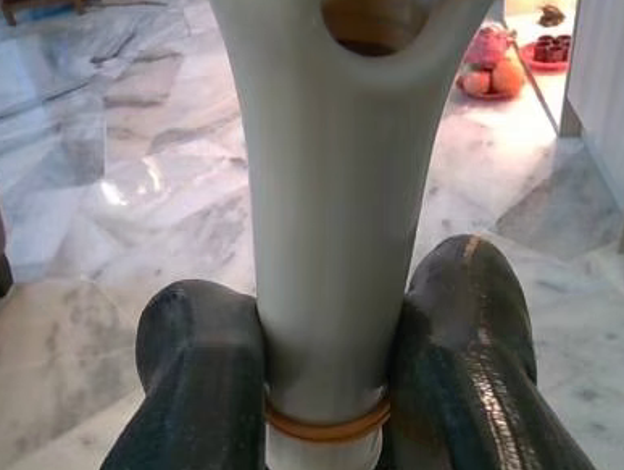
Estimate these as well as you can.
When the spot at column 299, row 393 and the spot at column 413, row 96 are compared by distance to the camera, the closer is the spot at column 413, row 96.
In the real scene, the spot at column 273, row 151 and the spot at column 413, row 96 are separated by 0.6 inches, point to point.
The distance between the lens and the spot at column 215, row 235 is 52.5 inches.
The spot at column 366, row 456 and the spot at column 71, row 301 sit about 47.6 inches from each other.
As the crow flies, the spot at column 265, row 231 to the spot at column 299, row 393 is 1.0 inches.
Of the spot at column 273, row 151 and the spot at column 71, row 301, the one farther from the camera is the spot at column 71, row 301.
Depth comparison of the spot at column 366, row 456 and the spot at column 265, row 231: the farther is the spot at column 366, row 456.
